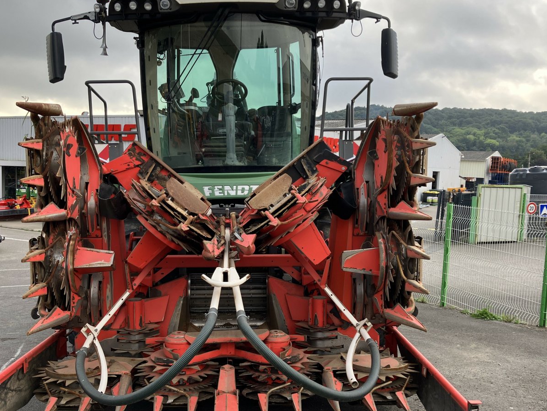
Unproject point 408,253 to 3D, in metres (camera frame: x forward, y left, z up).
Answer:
(3.90, -0.97, -0.34)

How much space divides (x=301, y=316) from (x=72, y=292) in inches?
71.2

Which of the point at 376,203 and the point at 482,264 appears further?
the point at 482,264

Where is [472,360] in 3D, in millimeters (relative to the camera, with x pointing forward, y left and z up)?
(5991, -2186, -1703)

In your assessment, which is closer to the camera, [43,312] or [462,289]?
[43,312]

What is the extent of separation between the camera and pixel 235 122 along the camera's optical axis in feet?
16.5

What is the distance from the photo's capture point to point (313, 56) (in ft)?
17.4

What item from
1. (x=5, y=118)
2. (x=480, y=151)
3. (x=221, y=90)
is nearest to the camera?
(x=221, y=90)

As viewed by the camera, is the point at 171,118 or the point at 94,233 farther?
the point at 171,118

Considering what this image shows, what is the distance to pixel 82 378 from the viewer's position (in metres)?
3.10

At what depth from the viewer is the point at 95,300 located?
4035 mm

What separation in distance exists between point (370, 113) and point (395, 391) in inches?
117

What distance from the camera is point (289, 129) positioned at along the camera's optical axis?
5181 millimetres

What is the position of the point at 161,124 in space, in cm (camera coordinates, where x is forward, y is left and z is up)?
(516, 107, 77)

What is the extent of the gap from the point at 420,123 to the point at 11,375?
3321mm

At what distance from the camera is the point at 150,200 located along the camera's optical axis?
3.62m

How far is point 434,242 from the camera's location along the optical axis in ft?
32.9

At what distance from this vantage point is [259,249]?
154 inches

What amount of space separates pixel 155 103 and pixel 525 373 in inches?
180

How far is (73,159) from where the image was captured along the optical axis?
3.83 m

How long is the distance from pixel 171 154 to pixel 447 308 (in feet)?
18.7

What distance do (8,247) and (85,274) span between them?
14067 mm

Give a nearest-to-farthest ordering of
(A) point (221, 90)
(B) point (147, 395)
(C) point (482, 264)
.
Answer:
(B) point (147, 395)
(A) point (221, 90)
(C) point (482, 264)
